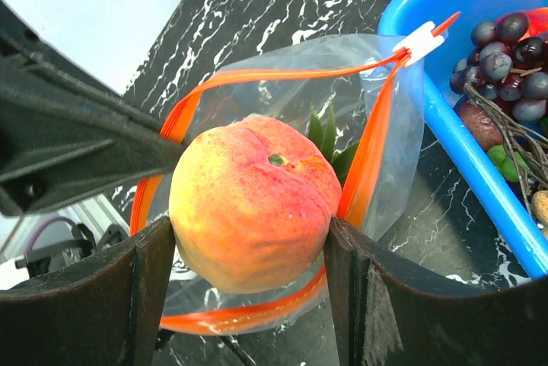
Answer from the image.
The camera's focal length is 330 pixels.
Robot, is the blue bin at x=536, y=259 under 40 cm from your finger tips?
yes
